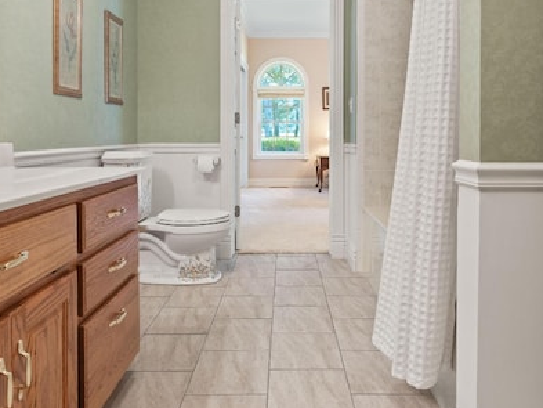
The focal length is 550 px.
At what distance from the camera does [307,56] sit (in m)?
9.44

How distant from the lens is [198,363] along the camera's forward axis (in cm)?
230

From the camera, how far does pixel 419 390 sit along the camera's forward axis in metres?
2.00

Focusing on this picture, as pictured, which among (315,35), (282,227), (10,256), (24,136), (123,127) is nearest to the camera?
(10,256)

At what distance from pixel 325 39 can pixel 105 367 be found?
836 cm

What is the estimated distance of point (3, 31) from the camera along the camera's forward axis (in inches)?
87.6

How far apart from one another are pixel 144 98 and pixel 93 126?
967 mm

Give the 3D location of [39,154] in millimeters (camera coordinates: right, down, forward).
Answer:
(-1019, -221, 2505)

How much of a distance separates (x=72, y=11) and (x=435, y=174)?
222 centimetres

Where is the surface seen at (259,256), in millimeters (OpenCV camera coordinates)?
(-92, 406, 4319)

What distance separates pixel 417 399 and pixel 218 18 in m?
3.15

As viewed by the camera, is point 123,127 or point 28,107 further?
point 123,127

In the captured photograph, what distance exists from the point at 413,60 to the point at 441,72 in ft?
0.80

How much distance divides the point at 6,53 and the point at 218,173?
6.94 feet

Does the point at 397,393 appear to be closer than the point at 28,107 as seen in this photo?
Yes

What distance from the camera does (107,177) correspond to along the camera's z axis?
67.4 inches

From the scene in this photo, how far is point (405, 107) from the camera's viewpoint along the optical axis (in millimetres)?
1890

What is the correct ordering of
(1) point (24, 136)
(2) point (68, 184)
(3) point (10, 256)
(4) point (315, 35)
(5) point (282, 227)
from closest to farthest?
(3) point (10, 256)
(2) point (68, 184)
(1) point (24, 136)
(5) point (282, 227)
(4) point (315, 35)

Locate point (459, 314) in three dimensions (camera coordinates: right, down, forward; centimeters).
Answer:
(51, 30, 147)

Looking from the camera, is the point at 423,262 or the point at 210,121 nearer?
the point at 423,262

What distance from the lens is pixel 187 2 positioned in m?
4.14

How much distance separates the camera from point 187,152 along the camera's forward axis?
167 inches

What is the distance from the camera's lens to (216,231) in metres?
3.42
